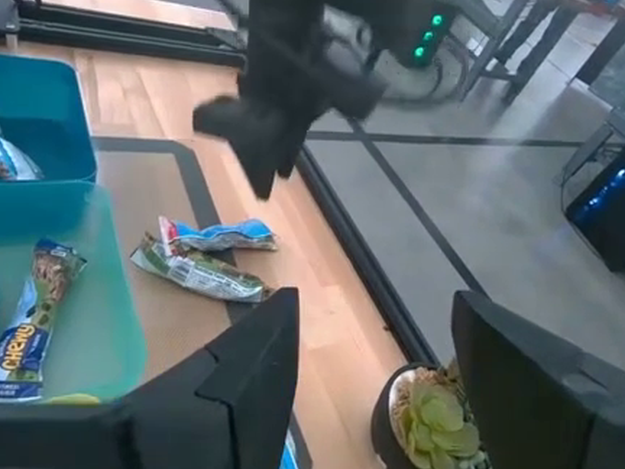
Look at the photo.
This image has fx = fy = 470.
- Between the succulent at (439, 420) and the spot at (387, 245), which is nearer the lens?
(A) the spot at (387, 245)
(B) the succulent at (439, 420)
- B
- Need the farther of the spot at (191, 49) and the spot at (290, 398) from the camera.
(A) the spot at (191, 49)
(B) the spot at (290, 398)
- A
- the spot at (472, 154) or the spot at (376, 227) nearer to camera
(A) the spot at (472, 154)
(B) the spot at (376, 227)
- B
- Estimate the camera's range to the spot at (391, 404).
(A) 757 mm
(B) 361 mm
(C) 1585 mm
(D) 3321 mm
- B
- i need the depth for the spot at (10, 36)
(A) 574 mm
(B) 272 mm
- A
- How far is it from the spot at (387, 245) over to the spot at (10, 36)?
(A) 3112 mm
(B) 1659 mm
(C) 472 mm
(D) 885 mm
- B
